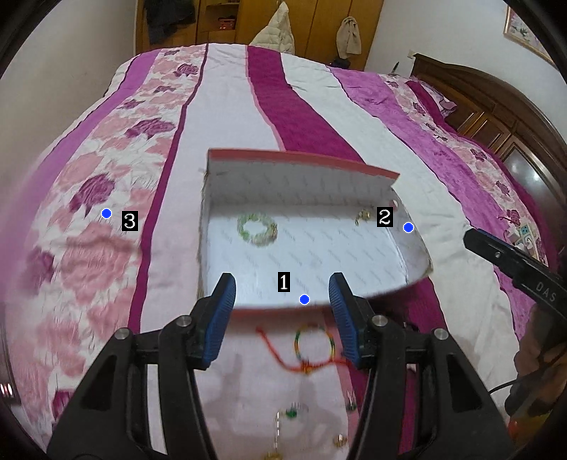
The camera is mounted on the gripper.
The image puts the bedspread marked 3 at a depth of 225 millimetres.
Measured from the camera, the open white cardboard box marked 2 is 280 millimetres away.
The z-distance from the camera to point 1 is 221 millimetres.
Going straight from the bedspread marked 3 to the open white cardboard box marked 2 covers 425 millimetres.
